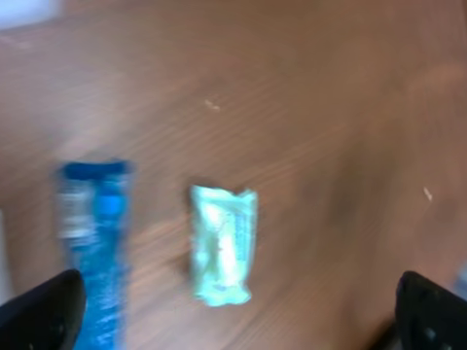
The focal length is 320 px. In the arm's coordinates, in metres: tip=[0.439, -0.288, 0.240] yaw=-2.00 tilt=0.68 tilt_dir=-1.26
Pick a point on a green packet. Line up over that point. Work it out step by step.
Green packet: at (223, 209)
Spot straight below the gripper: (108, 208)
Error right in the picture ≈ 0.127 m
Error up in the picture ≈ -0.010 m
Picture right, in the arm's axes = (cos(yaw), sin(yaw)) = (cos(-2.00), sin(-2.00)) = (-0.416, -0.909)
Picture up, in the arm's axes = (-sin(yaw), cos(yaw)) = (0.909, -0.416)
Move = error right × picture right + error up × picture up = 0.127 × (-0.416, -0.909) + (-0.010) × (0.909, -0.416) = (-0.062, -0.111) m
Goal = tip + move = (0.439, -0.288) + (-0.062, -0.111) = (0.377, -0.399) m
Distance to move = √((-0.062)² + (-0.111)²) = 0.127 m
Already lined up (within 0.02 m)? 0.127 ≥ 0.02, so no
